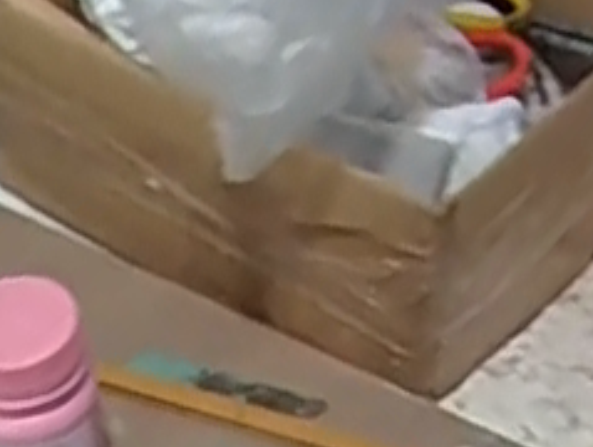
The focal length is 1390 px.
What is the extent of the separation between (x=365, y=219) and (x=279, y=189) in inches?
1.99

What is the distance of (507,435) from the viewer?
64.7cm

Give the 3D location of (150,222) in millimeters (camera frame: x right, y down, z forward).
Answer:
(-77, -1, 730)

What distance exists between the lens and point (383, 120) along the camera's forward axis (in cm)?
69.2

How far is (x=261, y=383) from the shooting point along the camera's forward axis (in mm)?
668

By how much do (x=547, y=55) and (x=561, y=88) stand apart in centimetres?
2.1

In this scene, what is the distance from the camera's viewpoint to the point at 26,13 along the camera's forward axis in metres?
0.738

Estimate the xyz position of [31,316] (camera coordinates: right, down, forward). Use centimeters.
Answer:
(-10.6, 3.7, 55.4)

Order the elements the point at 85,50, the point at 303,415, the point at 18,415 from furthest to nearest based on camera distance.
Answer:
the point at 85,50, the point at 303,415, the point at 18,415

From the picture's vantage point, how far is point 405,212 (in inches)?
23.93

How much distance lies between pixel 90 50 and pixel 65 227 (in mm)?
116

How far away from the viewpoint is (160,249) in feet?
2.437

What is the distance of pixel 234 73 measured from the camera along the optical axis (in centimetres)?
66.4

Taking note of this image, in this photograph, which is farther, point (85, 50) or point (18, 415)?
point (85, 50)

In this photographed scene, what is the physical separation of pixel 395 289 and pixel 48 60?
0.234 metres

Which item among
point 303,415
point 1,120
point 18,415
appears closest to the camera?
point 18,415

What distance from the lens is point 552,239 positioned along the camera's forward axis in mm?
737

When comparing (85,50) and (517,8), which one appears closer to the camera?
(85,50)

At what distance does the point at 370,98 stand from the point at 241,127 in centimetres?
12.1

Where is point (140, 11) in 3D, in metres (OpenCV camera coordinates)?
(-0.075, -0.102, 0.675)

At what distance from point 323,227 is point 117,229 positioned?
15.4 centimetres

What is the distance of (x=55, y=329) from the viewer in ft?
1.815

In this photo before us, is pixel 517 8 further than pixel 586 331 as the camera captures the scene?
Yes
